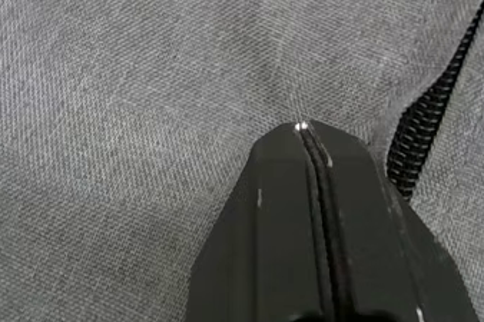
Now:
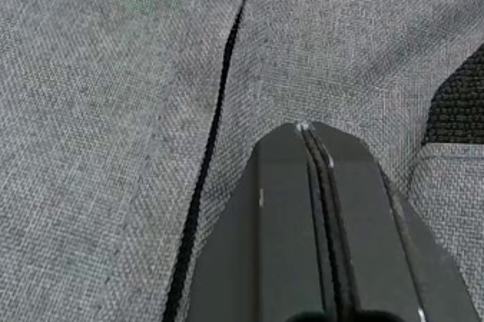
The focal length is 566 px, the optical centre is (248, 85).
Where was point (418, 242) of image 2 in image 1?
on the gripper
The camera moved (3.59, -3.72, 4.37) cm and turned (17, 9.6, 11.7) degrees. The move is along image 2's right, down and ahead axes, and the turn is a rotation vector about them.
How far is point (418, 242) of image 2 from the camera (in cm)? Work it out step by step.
Match in image 1: it moves with the camera, so can't triangulate
Depth by eye: about 7.0 cm
